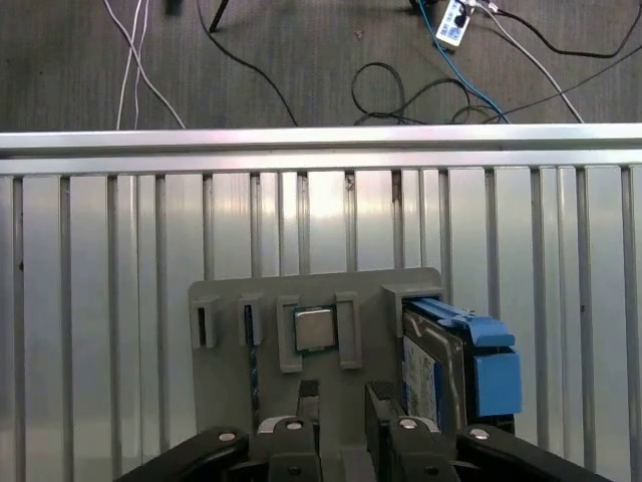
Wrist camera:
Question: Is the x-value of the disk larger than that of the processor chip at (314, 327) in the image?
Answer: yes

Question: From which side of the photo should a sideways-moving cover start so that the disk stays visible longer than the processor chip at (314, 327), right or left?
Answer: left

